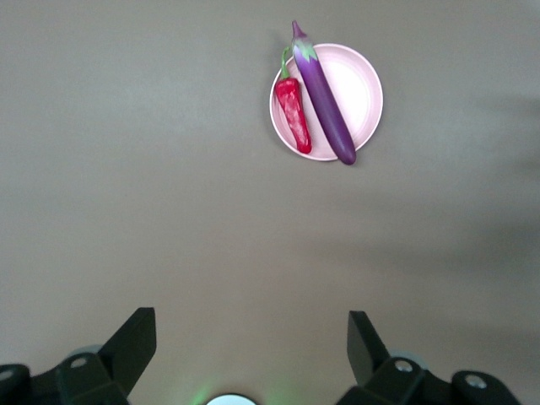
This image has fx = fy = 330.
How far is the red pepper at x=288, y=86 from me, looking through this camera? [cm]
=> 56.2 cm
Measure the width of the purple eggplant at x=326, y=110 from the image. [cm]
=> 3.6 cm
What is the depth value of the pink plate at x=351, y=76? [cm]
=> 58.3 cm
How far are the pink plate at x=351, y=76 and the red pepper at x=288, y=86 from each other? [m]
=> 0.119 m
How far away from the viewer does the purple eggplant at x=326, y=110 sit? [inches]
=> 21.5 in
